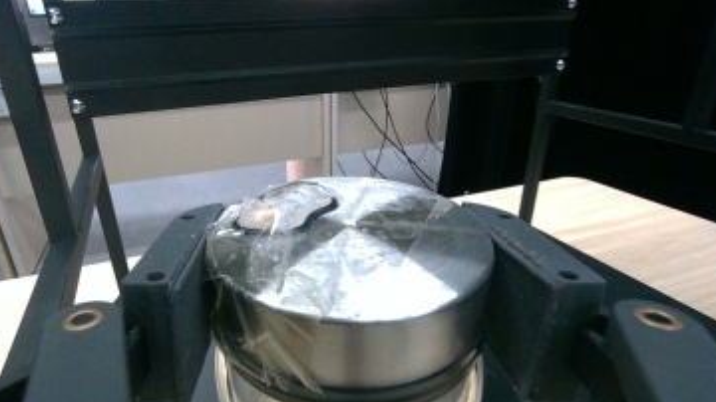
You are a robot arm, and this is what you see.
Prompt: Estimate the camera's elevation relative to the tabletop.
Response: 22.4 cm

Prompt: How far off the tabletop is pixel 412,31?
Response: 20.4 cm

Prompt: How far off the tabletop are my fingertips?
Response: 17.1 cm

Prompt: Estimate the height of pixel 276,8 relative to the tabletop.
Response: 22.2 cm

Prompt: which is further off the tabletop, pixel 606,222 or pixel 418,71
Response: Pixel 418,71

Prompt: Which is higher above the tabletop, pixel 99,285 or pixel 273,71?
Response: Pixel 273,71

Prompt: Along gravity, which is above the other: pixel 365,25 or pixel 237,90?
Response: Pixel 365,25

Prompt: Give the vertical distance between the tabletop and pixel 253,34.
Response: 20.7 cm

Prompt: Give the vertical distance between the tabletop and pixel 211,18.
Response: 21.8 cm

